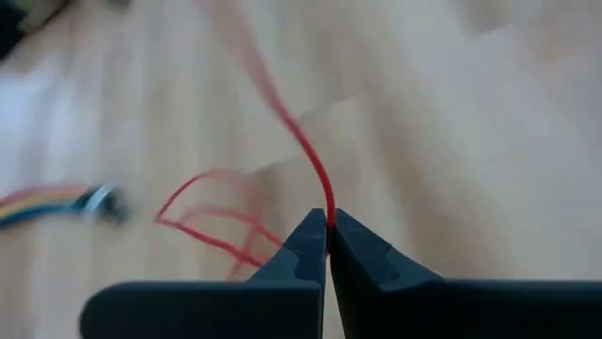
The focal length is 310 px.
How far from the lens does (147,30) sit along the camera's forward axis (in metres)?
0.31

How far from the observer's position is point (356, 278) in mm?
71

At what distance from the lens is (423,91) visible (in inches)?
8.17

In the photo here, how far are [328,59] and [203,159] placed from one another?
124mm

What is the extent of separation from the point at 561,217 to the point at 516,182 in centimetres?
2.7

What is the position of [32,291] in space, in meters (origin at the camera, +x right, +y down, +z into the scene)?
(-0.206, 0.091, 0.229)

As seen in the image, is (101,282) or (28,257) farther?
(28,257)

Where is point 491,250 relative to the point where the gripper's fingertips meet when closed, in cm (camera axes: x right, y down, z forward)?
(9.2, 2.3, 5.4)

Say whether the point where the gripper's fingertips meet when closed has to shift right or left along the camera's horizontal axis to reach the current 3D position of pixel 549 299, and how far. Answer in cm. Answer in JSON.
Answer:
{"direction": "right", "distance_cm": 1.9}

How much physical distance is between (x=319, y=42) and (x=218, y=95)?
9.4cm

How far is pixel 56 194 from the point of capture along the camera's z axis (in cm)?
26.0

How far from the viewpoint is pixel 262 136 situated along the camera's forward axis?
0.23m

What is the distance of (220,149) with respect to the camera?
0.23 m

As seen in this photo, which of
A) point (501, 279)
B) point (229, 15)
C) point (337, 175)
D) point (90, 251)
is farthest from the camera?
point (229, 15)

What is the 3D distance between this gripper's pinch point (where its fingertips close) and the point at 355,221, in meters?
0.02

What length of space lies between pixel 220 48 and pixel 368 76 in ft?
0.46

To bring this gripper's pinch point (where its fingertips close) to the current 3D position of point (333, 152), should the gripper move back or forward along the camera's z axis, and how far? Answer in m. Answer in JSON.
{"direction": "forward", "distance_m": 0.099}

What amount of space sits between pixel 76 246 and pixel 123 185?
0.186 ft

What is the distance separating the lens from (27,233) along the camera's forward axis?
252 mm

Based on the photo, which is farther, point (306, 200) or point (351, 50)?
point (351, 50)

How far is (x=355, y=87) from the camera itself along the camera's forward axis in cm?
22.3

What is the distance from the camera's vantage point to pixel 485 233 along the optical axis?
167 mm

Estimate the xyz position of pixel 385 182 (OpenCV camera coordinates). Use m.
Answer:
(0.052, 0.006, 0.191)

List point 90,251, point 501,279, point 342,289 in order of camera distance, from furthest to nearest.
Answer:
point 90,251 > point 501,279 > point 342,289

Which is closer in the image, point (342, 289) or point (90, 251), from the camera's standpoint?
point (342, 289)

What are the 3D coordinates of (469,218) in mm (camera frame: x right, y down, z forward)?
(94, 26, 171)

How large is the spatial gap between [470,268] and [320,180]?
100 millimetres
